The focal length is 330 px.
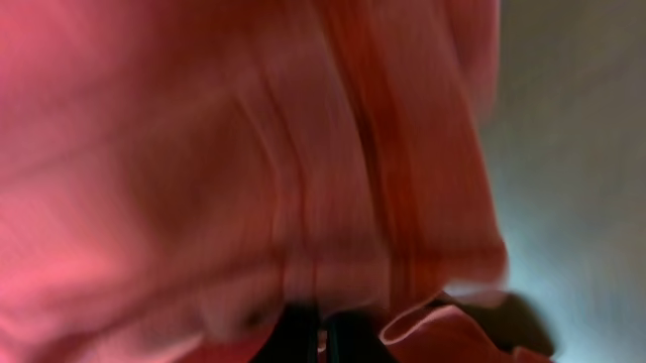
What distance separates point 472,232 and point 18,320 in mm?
141

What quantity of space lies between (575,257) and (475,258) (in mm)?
25

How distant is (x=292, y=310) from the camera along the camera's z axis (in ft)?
0.23

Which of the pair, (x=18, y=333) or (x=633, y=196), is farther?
(x=18, y=333)

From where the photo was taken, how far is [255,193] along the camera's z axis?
0.277ft

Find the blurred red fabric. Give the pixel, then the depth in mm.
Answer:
[253, 151], 81 mm

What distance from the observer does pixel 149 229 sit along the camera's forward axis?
0.09 metres

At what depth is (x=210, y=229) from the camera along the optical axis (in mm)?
88

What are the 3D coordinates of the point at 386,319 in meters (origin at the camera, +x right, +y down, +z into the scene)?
(0.019, 0.039, 0.092)

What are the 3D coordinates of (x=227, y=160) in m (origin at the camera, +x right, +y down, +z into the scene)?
(-0.023, -0.005, 0.082)

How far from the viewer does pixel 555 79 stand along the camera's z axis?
7.1cm

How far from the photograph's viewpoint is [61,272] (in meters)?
0.10

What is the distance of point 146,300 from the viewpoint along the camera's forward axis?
0.10m

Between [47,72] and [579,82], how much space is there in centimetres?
12.1

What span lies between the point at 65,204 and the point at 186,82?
0.05 m

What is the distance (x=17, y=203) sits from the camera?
0.292ft

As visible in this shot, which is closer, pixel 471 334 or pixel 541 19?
pixel 541 19
